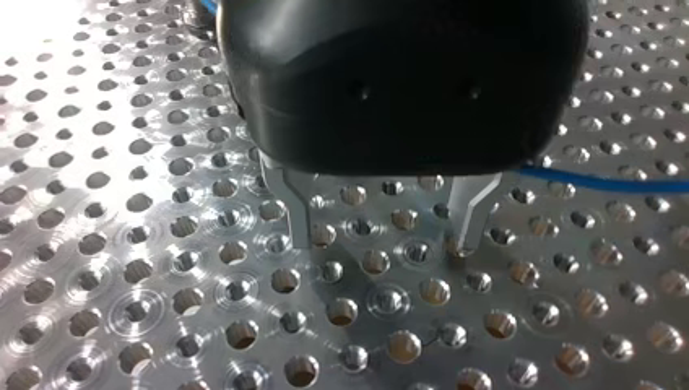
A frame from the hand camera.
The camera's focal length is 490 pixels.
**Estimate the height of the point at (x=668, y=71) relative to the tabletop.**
Roughly 0.0 cm.

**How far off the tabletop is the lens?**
Roughly 12.8 cm.

